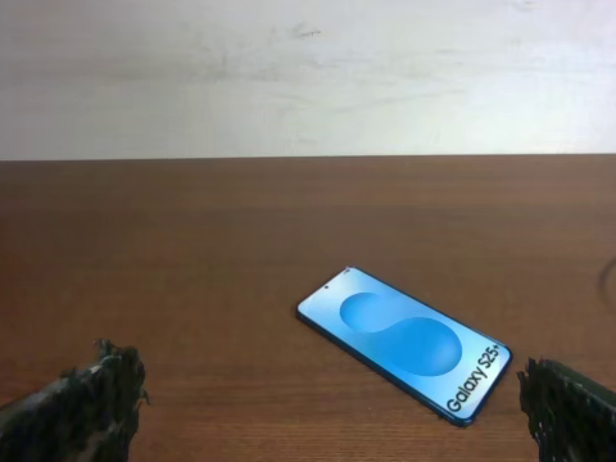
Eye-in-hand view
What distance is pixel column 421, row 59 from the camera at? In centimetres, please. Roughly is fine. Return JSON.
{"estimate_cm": 54}
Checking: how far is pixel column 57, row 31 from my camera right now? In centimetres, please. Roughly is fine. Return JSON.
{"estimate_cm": 56}
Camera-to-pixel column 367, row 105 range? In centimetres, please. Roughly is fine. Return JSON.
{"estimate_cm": 58}
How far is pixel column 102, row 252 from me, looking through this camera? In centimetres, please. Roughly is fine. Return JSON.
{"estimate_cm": 45}
